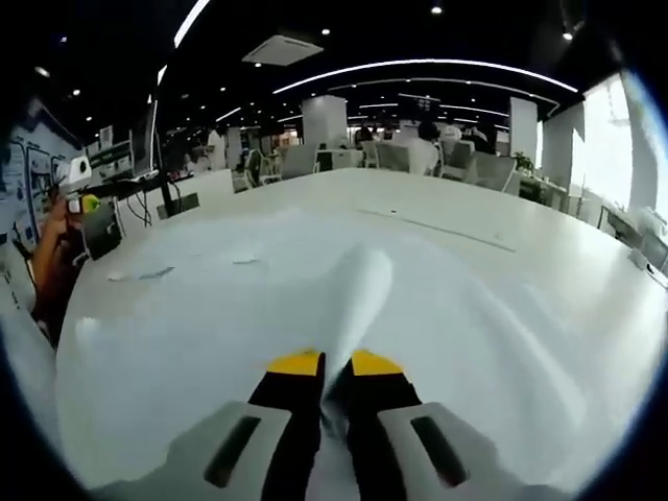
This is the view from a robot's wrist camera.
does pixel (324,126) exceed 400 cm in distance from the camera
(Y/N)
Y
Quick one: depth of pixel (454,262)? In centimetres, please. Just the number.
23.4
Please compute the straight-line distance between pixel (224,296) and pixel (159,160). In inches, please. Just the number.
32.0
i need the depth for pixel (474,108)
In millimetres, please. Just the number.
4127
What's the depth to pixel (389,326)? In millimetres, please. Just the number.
158
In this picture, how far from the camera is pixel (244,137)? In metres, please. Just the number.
5.287
